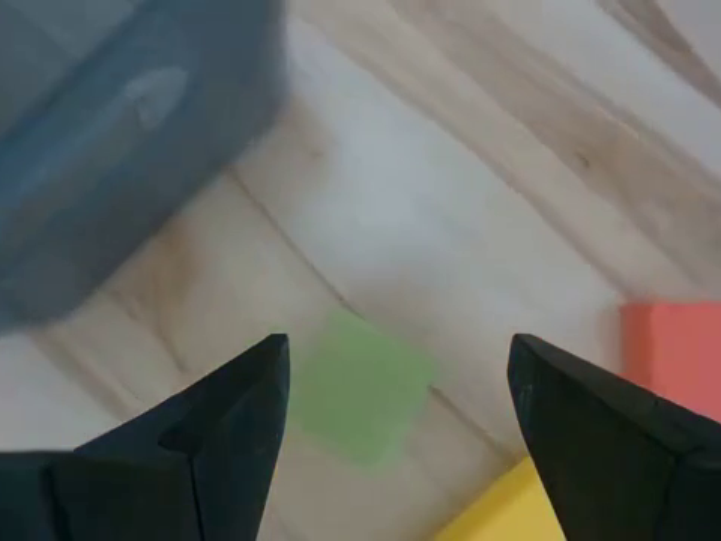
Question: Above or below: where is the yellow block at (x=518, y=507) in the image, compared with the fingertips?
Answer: below

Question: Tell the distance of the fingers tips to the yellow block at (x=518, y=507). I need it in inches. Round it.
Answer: 2 inches

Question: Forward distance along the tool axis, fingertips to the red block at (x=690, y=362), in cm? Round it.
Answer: 2 centimetres

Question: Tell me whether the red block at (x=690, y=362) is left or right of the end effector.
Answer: right

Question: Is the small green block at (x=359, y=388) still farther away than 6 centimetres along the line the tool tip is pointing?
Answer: no

